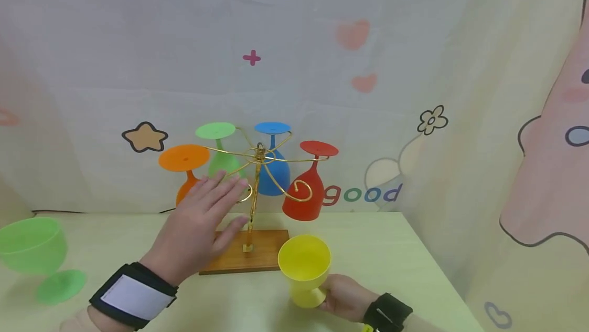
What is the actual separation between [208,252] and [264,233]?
1.216ft

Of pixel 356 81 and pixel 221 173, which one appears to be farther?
pixel 356 81

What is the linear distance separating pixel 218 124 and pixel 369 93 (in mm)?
365

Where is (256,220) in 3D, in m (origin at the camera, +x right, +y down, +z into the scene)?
(-0.103, 0.166, 0.739)

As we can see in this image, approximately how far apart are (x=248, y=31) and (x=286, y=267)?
0.495 m

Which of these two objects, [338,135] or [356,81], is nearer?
[356,81]

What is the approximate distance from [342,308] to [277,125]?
41.1 cm

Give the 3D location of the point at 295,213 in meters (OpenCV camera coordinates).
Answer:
(0.001, 0.112, 0.570)

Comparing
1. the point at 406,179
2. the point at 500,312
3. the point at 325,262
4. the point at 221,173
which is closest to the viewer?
the point at 221,173

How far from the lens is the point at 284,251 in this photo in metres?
0.449

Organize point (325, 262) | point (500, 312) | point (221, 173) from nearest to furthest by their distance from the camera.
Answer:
1. point (221, 173)
2. point (325, 262)
3. point (500, 312)

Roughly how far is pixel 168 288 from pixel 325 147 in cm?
35.4

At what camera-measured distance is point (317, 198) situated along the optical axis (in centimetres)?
56.1

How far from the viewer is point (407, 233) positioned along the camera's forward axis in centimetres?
78.2

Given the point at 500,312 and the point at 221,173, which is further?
the point at 500,312

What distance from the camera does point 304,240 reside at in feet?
1.453

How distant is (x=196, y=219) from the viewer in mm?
340

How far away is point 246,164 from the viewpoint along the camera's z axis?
45.8cm

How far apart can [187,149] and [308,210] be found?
0.272 m

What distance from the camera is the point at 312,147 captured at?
517 mm

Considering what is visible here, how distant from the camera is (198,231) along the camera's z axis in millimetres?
331

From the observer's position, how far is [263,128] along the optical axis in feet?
1.872

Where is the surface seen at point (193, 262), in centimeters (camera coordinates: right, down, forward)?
(-12.2, 12.9, 32.7)
